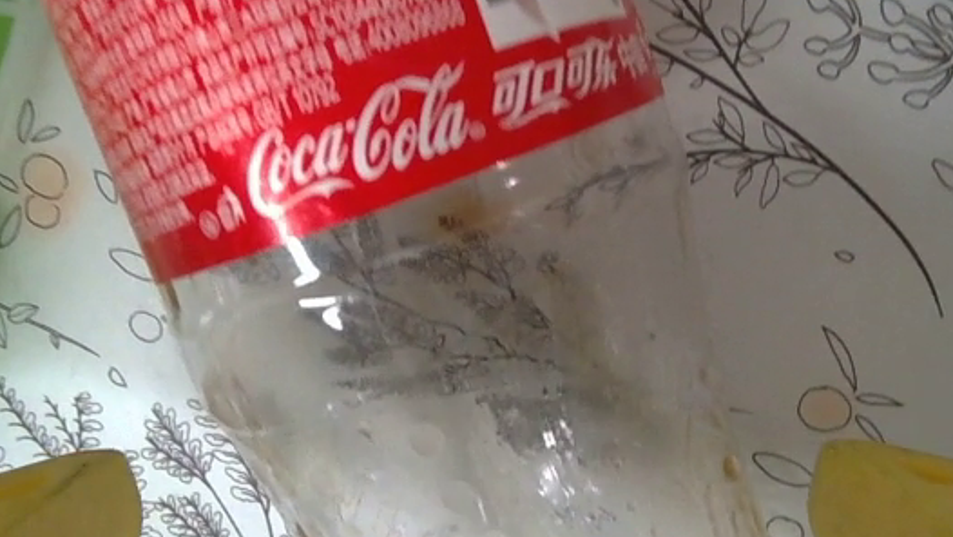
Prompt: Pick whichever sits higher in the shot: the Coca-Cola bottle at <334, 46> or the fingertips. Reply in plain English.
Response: The Coca-Cola bottle at <334, 46> is higher in the shot.

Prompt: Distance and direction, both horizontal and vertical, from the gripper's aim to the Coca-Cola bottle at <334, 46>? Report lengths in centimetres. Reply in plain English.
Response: To aim the arm at the Coca-Cola bottle at <334, 46>, jog it 1.2 cm left and 5.9 cm up.

